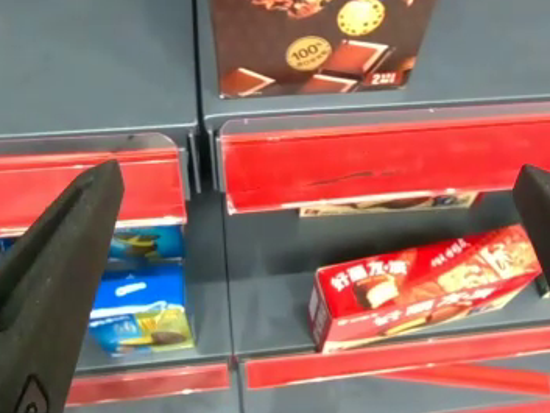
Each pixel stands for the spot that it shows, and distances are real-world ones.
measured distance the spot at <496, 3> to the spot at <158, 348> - 0.473 m
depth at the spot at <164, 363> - 0.578 m
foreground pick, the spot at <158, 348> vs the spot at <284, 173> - the spot at <284, 173>
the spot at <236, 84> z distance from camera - 0.239 m
